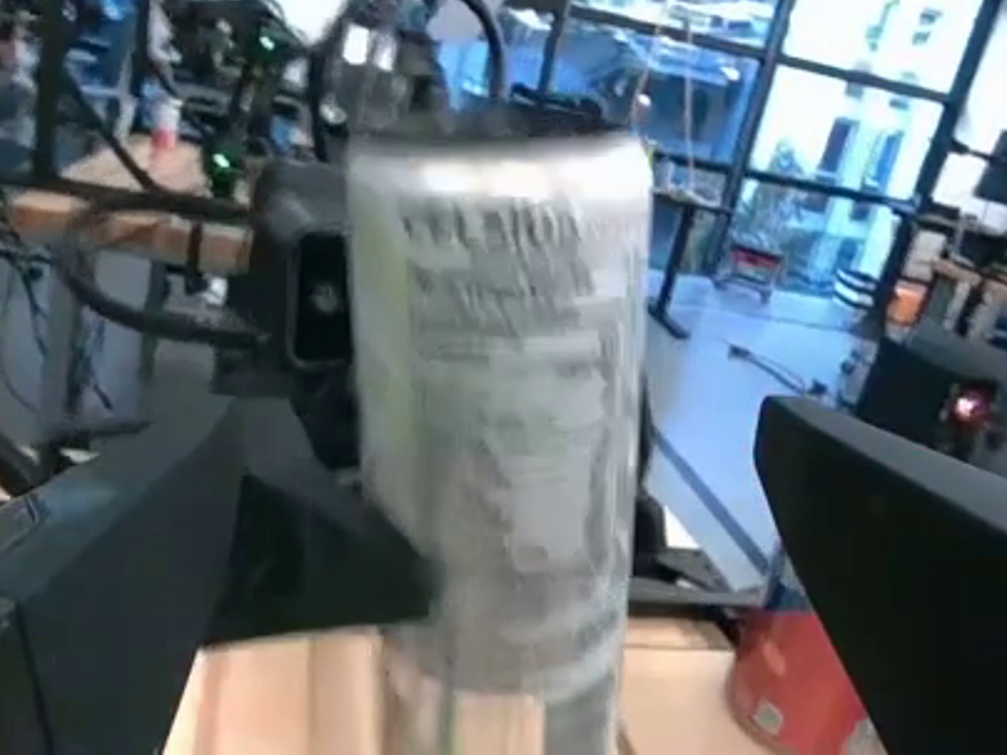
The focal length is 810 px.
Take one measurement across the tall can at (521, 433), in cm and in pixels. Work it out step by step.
True span: about 5.2 cm
Edges: (362, 433), (636, 433)
Apparent span = 636 - 362 = 274 px
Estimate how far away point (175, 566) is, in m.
0.084
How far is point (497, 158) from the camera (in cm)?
13.5
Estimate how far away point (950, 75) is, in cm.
460.0
